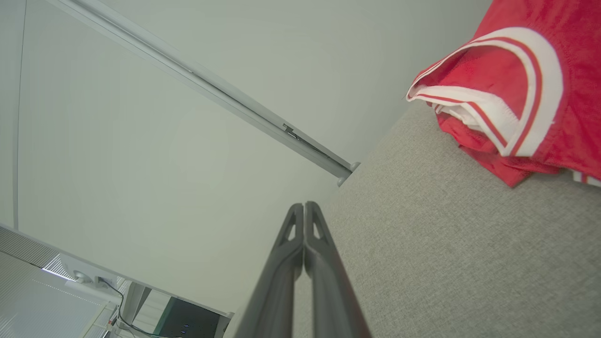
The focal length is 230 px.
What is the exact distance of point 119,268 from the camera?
1.09 metres

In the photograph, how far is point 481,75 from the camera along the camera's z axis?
19.9cm

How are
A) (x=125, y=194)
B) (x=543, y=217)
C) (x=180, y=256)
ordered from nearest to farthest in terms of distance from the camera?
(x=543, y=217) → (x=125, y=194) → (x=180, y=256)

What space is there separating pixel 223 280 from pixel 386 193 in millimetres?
1040

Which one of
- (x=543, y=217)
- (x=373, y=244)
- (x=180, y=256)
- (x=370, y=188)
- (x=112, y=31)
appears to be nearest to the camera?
(x=543, y=217)

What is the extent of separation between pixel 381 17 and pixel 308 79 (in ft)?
0.78

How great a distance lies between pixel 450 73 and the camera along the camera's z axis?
23.9cm

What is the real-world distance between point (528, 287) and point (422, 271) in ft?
0.25

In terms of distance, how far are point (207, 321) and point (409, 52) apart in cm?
238.5

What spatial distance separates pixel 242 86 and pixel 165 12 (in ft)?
0.86

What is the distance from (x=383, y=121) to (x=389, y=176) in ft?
1.47

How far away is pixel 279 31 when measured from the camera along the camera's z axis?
0.61m

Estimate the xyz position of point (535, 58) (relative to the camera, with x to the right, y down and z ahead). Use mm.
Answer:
(172, -91, 154)

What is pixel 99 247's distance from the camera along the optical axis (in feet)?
3.42

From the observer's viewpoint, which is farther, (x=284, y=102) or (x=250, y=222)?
(x=250, y=222)

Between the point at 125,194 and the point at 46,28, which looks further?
the point at 125,194

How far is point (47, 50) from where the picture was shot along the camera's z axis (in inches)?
25.98

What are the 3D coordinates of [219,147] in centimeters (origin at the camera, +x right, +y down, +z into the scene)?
(-26.8, -13.1, 79.1)

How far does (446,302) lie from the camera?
0.17m

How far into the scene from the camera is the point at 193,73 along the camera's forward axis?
0.68 metres

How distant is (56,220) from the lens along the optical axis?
87.5cm

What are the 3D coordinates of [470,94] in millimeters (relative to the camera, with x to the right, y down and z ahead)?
(156, -82, 202)

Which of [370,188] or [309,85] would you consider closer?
[370,188]
